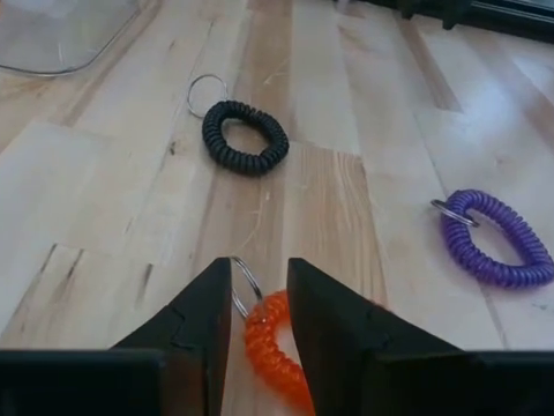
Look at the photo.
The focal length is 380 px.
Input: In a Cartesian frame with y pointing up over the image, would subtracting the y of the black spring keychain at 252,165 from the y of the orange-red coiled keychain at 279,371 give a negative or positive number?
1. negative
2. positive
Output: 1
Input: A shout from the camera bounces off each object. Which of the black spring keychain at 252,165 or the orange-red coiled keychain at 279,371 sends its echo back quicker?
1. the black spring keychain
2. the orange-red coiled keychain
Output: 2
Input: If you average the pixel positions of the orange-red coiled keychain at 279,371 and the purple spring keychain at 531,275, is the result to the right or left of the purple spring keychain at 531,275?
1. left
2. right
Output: 1
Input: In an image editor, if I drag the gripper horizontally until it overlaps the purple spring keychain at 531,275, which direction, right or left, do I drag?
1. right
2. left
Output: 1
